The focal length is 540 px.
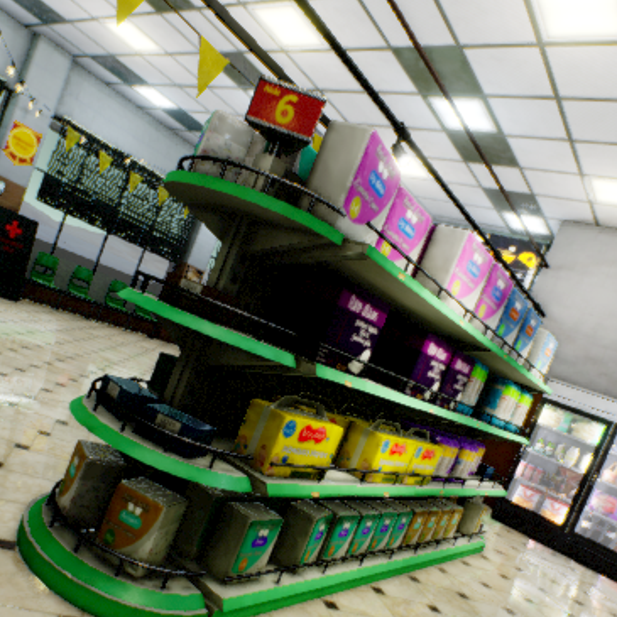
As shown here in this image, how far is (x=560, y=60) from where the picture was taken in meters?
5.85

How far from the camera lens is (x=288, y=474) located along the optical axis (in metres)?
2.64

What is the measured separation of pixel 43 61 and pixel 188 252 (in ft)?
17.5

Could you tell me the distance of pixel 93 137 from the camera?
40.9 ft

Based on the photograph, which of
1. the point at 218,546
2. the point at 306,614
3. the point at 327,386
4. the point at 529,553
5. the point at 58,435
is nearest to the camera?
the point at 218,546

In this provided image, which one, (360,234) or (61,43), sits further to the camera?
(61,43)

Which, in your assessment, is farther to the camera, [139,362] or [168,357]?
[139,362]

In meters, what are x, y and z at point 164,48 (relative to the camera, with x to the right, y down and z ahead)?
(-2.34, -4.14, 9.47)

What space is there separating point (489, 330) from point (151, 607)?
9.71 ft

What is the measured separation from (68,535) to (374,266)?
76.5 inches

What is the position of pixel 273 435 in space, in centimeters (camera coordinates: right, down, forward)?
(-17, 62, 254)

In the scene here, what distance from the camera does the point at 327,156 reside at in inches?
103

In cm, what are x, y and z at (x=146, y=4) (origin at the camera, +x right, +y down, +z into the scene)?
(-230, -420, 830)

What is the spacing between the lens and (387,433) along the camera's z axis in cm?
356

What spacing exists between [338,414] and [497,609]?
2239mm

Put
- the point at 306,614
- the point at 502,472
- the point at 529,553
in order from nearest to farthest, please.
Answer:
1. the point at 306,614
2. the point at 529,553
3. the point at 502,472

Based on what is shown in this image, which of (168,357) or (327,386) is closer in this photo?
(168,357)

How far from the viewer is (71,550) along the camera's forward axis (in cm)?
232

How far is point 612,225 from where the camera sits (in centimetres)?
897

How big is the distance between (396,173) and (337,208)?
1.87ft

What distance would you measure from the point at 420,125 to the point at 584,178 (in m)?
2.43

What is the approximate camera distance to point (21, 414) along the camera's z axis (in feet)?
14.3

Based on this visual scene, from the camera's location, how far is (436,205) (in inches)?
449
